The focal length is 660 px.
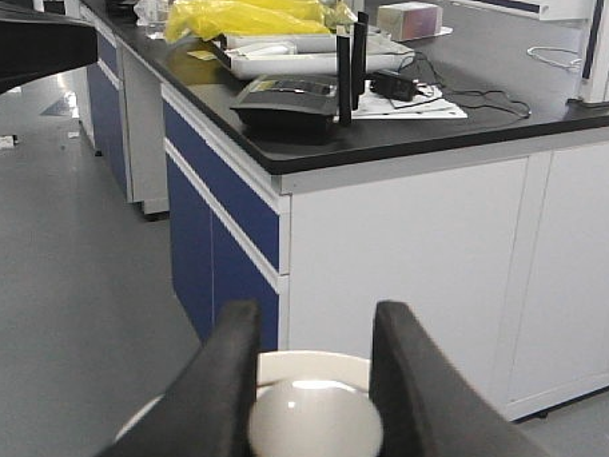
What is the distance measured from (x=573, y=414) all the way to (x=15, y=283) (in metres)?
1.65

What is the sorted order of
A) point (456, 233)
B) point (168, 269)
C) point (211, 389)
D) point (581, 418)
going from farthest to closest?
point (168, 269) → point (581, 418) → point (456, 233) → point (211, 389)

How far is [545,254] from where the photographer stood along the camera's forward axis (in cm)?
138.2

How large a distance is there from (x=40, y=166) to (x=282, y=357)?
307.3 centimetres

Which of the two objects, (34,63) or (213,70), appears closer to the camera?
(34,63)

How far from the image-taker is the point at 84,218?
252.3cm

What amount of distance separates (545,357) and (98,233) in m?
1.59

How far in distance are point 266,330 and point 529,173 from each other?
0.58m

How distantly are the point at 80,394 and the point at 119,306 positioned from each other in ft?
1.27

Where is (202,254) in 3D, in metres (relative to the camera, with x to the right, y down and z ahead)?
(-0.244, 0.062, 1.582)

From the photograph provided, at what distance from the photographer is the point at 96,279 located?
6.994 ft

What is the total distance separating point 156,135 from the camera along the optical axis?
2.40 meters

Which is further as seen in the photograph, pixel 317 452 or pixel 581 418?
pixel 581 418

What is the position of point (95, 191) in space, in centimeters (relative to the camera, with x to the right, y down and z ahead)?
(-87.0, -15.3, 275.6)

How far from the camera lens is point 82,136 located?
11.050 ft

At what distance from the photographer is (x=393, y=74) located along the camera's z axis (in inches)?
51.14

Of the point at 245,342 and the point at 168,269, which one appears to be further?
the point at 168,269

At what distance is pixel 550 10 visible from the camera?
121.8cm

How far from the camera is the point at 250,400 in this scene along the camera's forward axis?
9.7 centimetres

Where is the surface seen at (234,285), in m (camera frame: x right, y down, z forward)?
(-0.145, 0.117, 1.372)

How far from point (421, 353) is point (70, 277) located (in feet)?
7.14

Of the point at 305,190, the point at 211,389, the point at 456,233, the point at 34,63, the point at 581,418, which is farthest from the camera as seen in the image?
the point at 581,418

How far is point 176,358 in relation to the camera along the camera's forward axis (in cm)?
177.6
